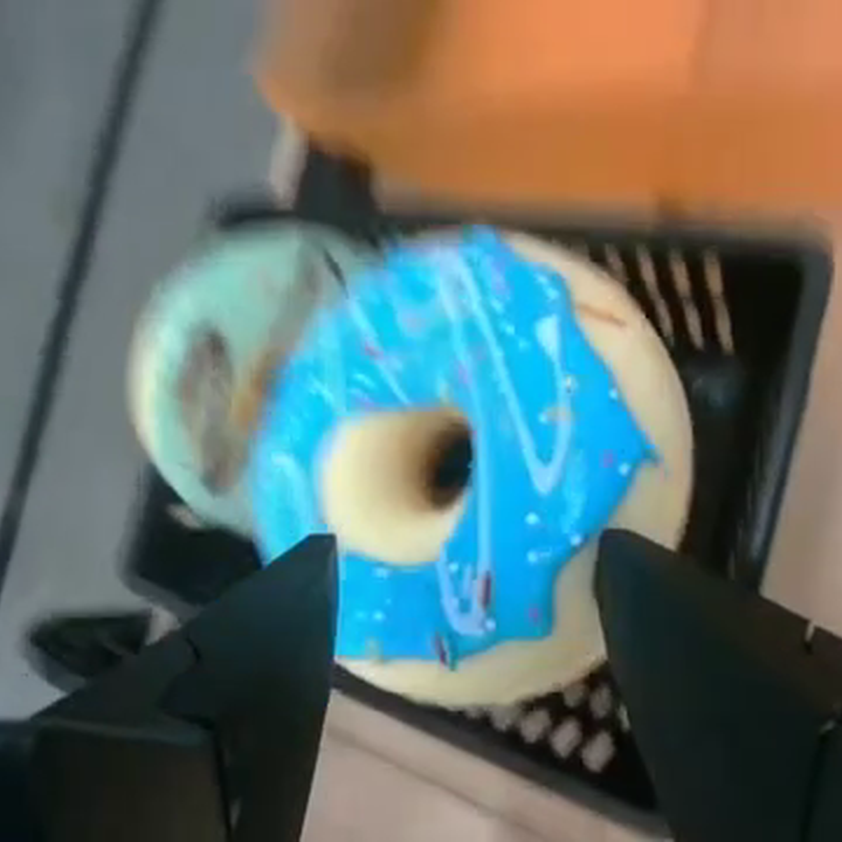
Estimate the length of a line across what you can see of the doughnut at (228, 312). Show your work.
True span ≈ 7.1 cm
Edge pixels: (168, 485), (282, 226)
Apparent span = sqrt((282 - 168)^2 + (485 - 226)^2) = 283 px
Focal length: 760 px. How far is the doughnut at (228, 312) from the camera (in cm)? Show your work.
Distance = focal length * true span / apparent span = 760 * 7.1 / 283 = 19.1 cm
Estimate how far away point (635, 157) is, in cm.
18.2
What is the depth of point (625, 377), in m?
0.123
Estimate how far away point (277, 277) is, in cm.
18.3
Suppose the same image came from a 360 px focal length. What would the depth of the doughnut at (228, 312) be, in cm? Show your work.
Distance = focal length * true span / apparent span = 360 * 7.1 / 283 = 9.0 cm
